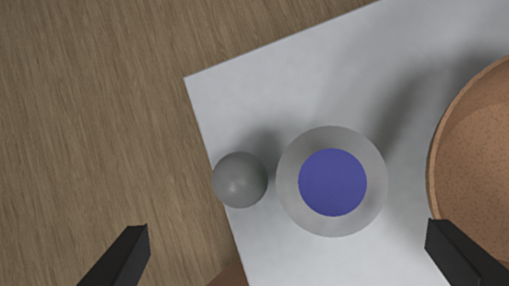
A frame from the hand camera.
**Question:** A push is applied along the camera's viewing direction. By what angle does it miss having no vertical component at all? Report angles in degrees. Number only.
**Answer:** 78

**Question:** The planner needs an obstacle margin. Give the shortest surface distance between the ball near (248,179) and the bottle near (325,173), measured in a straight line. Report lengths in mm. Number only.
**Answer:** 15

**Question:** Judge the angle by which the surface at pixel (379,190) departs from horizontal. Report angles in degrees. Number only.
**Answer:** 56

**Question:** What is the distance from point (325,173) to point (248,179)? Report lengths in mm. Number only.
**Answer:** 103

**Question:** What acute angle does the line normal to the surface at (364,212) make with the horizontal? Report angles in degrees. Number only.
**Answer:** 34

